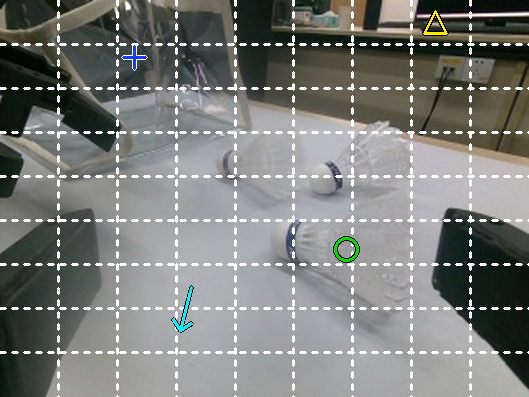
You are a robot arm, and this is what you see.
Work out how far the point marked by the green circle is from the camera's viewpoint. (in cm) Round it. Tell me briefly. It's about 19 centimeters away.
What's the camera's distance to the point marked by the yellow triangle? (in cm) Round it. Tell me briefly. I'd say 156 centimeters.
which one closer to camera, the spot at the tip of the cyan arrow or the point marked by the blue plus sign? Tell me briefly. The spot at the tip of the cyan arrow is closest.
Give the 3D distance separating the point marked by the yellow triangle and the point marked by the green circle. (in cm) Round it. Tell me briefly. I'd say 171 centimeters.
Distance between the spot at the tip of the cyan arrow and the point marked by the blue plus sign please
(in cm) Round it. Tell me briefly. I'd say 28 centimeters.
